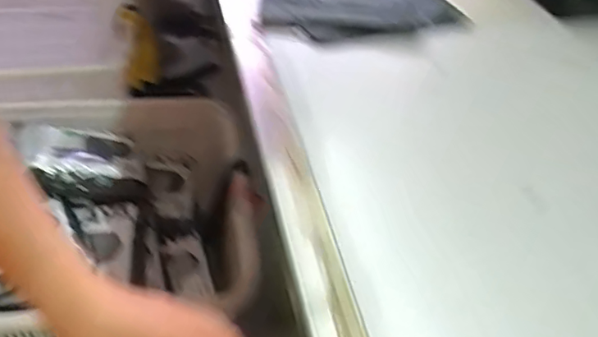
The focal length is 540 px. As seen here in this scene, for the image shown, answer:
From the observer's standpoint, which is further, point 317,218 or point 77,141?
point 77,141

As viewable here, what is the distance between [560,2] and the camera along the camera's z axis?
1028mm

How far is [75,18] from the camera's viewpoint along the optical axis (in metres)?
1.740

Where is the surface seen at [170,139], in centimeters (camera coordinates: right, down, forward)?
(-35.0, -7.9, 143.7)

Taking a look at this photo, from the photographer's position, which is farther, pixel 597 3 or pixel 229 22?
pixel 597 3

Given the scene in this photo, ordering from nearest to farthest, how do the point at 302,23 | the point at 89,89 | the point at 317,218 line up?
the point at 317,218
the point at 302,23
the point at 89,89

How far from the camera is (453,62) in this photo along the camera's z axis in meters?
0.821

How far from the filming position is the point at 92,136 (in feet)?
3.934

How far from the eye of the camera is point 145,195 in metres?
1.146

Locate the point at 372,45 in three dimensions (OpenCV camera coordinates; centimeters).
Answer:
(11.5, -19.3, 84.3)

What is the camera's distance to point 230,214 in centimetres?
116.2

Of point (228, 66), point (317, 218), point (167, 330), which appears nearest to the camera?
point (167, 330)

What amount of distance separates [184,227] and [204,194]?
18.3 cm

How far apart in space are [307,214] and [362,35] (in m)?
0.389

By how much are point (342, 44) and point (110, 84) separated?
33.32 inches

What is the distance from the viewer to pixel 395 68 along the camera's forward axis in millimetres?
831

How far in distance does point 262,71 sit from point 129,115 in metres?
0.866

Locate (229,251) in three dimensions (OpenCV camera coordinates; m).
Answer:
(-0.155, 0.181, 1.191)

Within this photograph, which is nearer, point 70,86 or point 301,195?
point 301,195

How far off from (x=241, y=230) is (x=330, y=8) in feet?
1.681

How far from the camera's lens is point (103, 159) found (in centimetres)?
114.5

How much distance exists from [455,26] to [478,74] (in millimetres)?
102

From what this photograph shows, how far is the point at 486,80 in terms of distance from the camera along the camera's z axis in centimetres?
81.4
